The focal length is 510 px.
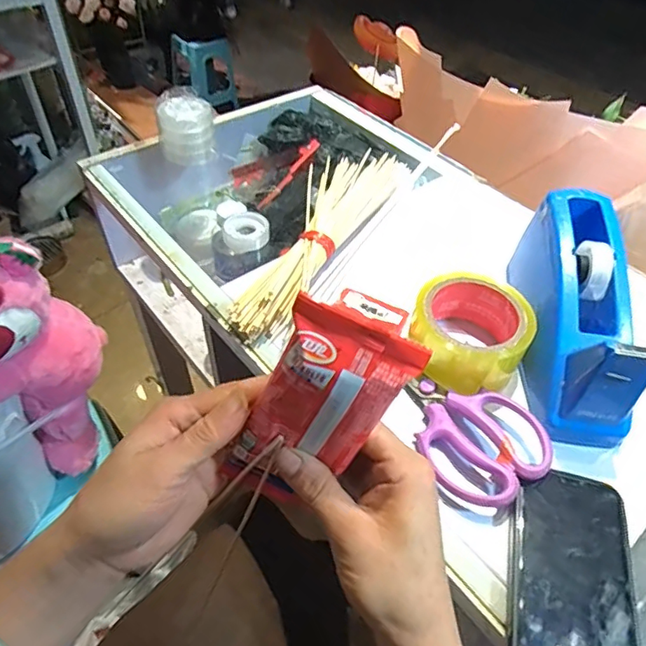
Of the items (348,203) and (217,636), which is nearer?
(217,636)

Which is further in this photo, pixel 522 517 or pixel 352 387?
pixel 522 517

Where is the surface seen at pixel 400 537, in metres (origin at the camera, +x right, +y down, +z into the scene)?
(0.037, 0.102, 0.240)

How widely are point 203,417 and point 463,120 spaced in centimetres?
74.5

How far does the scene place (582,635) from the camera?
31.2 centimetres

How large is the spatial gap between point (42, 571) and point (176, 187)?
1.899 ft

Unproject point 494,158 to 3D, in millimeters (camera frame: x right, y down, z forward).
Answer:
(287, -275, 845)

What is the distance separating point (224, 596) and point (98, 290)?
1.290 meters

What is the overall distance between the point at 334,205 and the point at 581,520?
39.4cm

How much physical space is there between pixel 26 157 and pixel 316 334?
1.843 meters

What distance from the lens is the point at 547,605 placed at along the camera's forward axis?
32.2 centimetres

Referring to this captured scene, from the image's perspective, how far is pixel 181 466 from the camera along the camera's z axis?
0.253 metres

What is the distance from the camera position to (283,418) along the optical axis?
25.7cm

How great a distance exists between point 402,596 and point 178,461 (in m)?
0.125

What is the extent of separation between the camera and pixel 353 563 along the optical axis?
240 mm

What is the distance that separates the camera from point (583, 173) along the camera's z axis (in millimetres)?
854

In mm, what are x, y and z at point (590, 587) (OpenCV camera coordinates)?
(174, 172, 330)

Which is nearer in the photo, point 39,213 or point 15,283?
point 15,283

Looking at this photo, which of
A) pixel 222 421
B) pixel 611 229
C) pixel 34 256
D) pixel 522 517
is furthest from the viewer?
pixel 34 256

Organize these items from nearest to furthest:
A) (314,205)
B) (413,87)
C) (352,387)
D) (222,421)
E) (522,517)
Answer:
(352,387), (222,421), (522,517), (314,205), (413,87)

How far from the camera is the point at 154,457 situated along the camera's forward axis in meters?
0.254

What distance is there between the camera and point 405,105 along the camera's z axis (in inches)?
38.95

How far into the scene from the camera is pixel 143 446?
0.258 m
